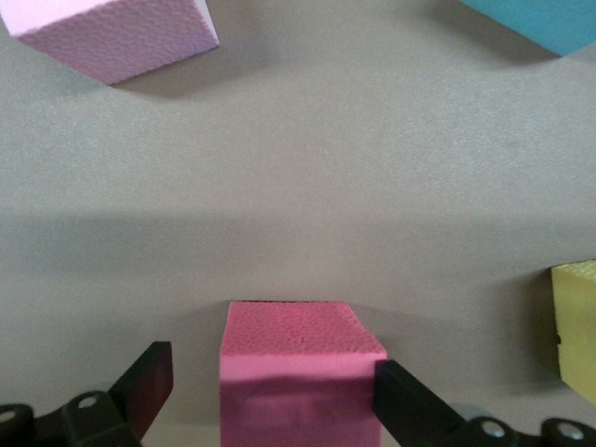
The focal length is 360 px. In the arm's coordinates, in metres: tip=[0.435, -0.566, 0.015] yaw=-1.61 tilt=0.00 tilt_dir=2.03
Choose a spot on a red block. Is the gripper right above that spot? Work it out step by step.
Red block: pixel (298, 345)
Going straight down, the gripper lands at: (278, 363)
Gap right in the picture ≈ 0.010 m
Gap up in the picture ≈ 0.021 m
Picture right, in the arm's axes = (cos(yaw), sin(yaw)) = (cos(-1.61), sin(-1.61)) = (-0.039, -0.999)
Picture up, in the arm's axes = (-sin(yaw), cos(yaw)) = (0.999, -0.039)
Move = gap right * picture right + gap up * picture up = 0.010 * (-0.039, -0.999) + 0.021 * (0.999, -0.039) = (0.021, -0.011) m
Target = tip + move = (0.435, -0.566) + (0.021, -0.011) = (0.456, -0.577) m
Distance to move = sqrt(0.021^2 + (-0.011)^2) = 0.024 m
Lined up (within 0.02 m)? 0.024 >= 0.02, so no
